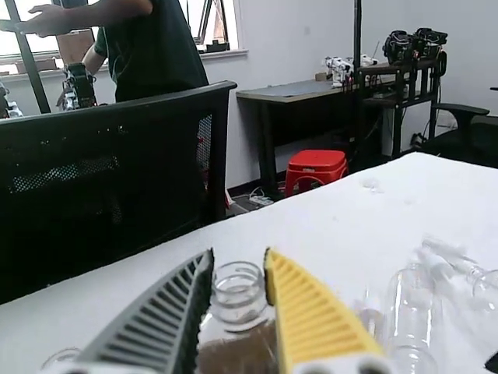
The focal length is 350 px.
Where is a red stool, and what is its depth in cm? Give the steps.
Pixel: (322, 167)
Edges: (286, 176), (345, 157)
Apparent size = sqrt((345 - 286)**2 + (176 - 157)**2) = 62 px
Actual size ~ 31.1 cm
Distance from the camera = focal length * actual size / apparent size = 350 * 31.1 / 62 = 175.6 cm
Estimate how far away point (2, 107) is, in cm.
92.5
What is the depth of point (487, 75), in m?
2.167
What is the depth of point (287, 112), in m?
2.362
